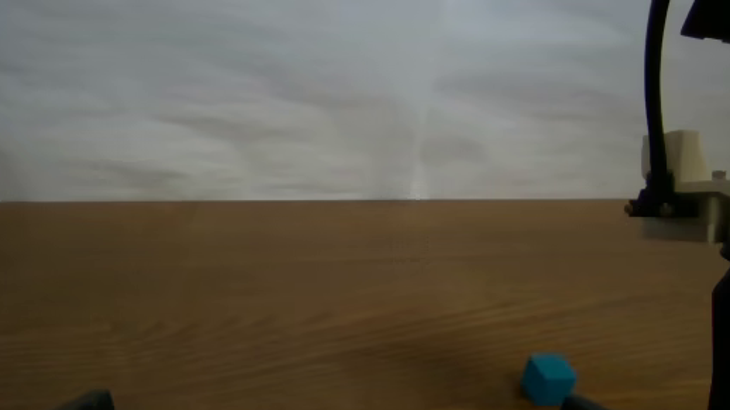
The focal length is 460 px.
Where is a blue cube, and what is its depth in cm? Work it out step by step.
Pixel: (546, 378)
Edges: (548, 354), (548, 405)
Size in the image = 405 - 354 = 51 px
Actual size: about 3.7 cm
Distance = focal length * actual size / size in the image = 460 * 3.7 / 51 = 33.4 cm
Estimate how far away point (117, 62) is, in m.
0.524
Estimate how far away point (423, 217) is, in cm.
62.7
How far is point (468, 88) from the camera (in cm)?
61.1
